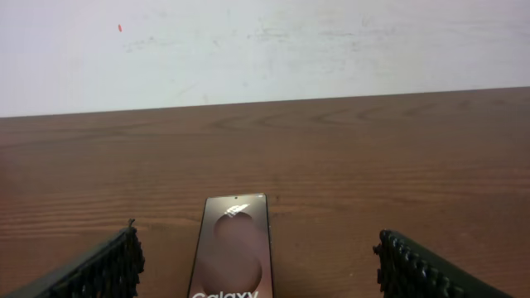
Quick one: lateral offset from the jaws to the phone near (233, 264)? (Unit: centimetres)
Left by 3.3 centimetres
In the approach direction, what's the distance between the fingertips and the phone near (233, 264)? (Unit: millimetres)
Approximately 117 millimetres
